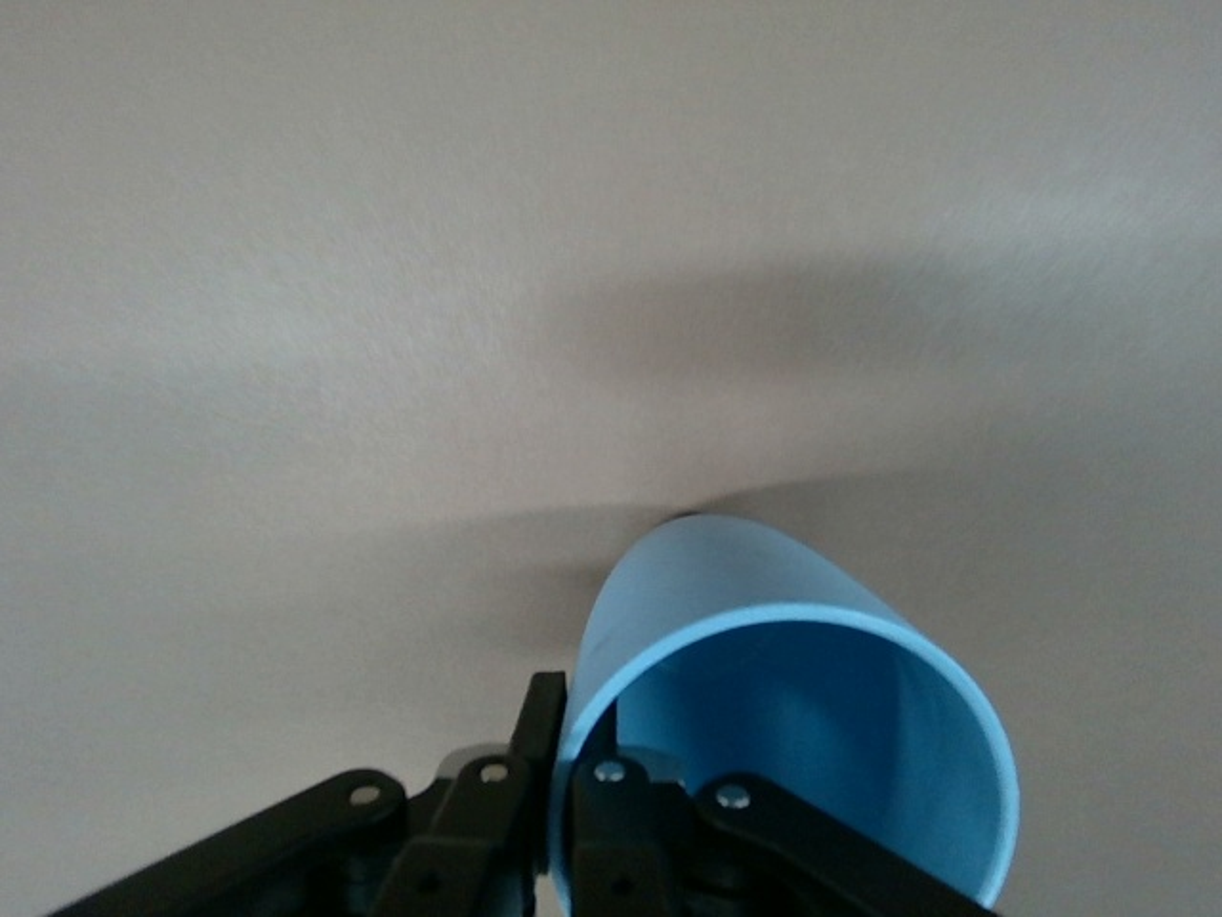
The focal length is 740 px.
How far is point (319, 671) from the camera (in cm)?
23.0
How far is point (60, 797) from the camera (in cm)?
24.1
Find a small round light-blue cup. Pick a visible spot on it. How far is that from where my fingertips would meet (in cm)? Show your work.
Where the fingertips would meet: at (570, 746), depth ≈ 16.4 cm
Small round light-blue cup: at (745, 658), depth ≈ 22.6 cm
Forward = object depth − fingertip depth = 22.6 − 16.4 = 6.2 cm
Right of the fingertips ≈ 5.0 cm
Down from the fingertips ≈ -0.4 cm
Total distance = √(forward² + right² + down²) = √(6.2² + 5.0² + (-0.4)²) = 8.0 cm
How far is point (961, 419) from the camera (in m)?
0.21
